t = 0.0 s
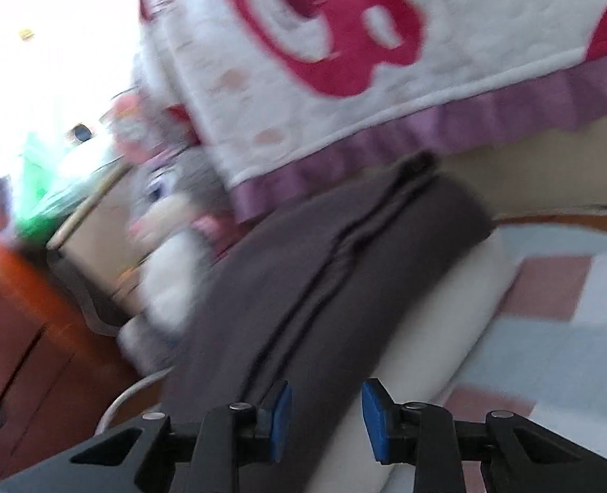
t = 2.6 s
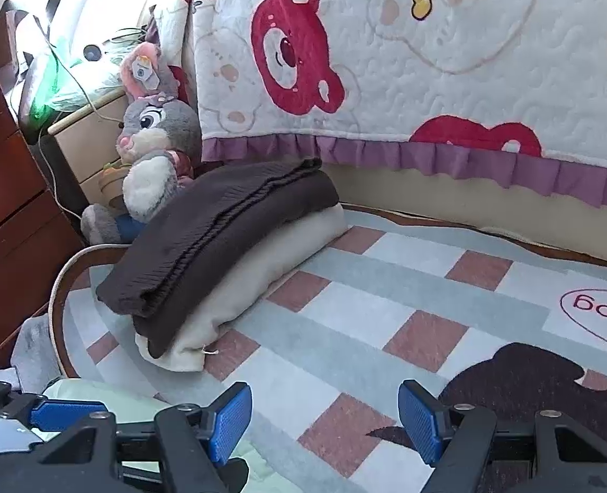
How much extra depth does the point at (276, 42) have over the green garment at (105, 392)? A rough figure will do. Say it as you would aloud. Fifteen centimetres
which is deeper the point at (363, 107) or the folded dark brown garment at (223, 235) The point at (363, 107)
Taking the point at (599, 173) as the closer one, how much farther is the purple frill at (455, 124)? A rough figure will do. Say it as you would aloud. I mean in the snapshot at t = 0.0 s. Six centimetres
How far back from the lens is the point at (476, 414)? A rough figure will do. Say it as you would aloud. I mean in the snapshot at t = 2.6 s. Eight centimetres
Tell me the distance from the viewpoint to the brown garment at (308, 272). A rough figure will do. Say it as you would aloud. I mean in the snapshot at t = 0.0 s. Twenty-two centimetres
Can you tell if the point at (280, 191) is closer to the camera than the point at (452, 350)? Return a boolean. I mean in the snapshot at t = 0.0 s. False
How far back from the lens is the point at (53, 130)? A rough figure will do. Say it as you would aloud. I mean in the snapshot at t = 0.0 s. Eighty-one centimetres
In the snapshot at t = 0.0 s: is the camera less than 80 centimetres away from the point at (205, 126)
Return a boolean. True
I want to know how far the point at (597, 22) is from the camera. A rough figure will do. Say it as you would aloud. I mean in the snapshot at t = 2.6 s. Twenty-five centimetres
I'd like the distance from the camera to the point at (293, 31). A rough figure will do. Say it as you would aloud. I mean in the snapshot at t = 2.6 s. Fifty-five centimetres
